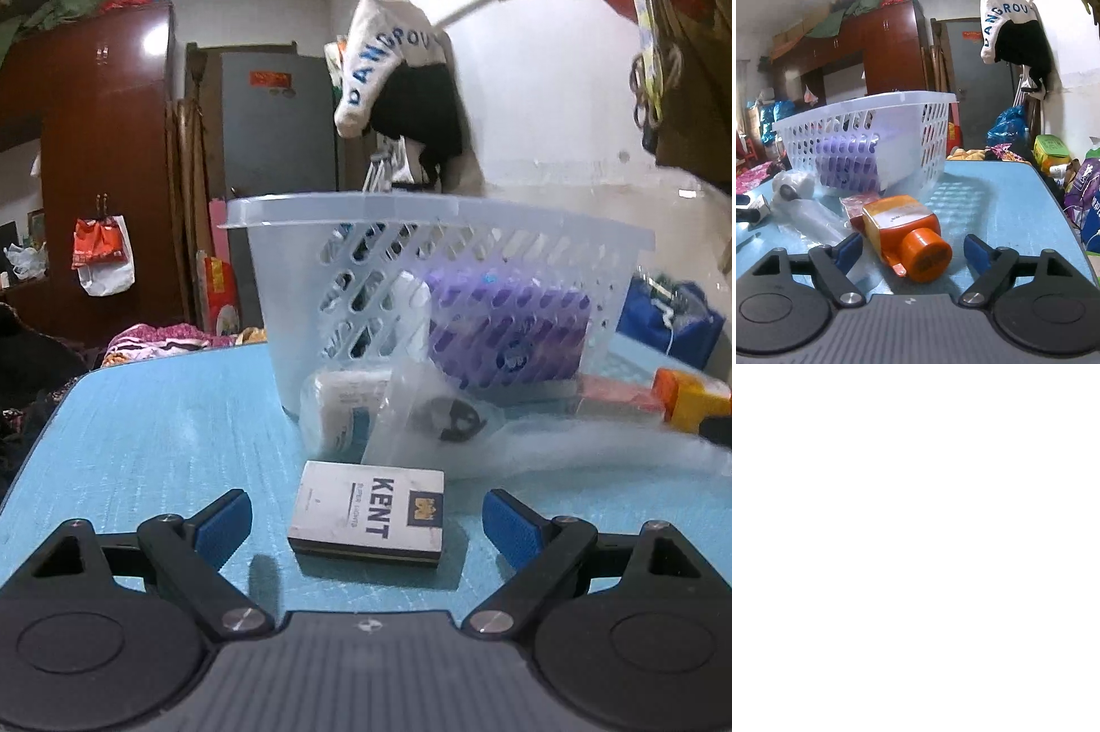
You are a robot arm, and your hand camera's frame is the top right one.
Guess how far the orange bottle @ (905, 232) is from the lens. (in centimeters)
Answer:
Maybe 13.2 cm.
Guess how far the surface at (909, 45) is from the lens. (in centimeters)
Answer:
Maybe 212.7 cm.
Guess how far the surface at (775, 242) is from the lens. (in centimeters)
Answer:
Maybe 19.0 cm.
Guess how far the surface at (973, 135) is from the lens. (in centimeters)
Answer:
Maybe 261.8 cm.
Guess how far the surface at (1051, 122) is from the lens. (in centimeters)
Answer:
Maybe 114.9 cm.
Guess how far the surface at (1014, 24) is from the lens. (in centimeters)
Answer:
Maybe 91.6 cm.
